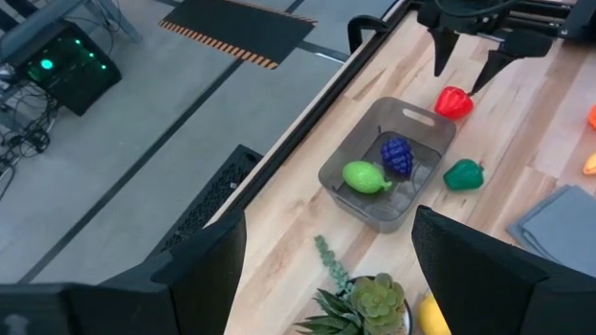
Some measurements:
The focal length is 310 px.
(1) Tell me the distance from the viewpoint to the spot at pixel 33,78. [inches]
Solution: 85.1 in.
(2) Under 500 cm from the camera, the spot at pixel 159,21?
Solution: Yes.
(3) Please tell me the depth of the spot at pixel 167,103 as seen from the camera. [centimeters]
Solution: 220.4 cm.
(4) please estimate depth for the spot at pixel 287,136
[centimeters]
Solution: 62.2 cm.
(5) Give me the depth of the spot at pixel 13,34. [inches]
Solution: 83.2 in.
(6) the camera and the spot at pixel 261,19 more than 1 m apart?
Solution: Yes.
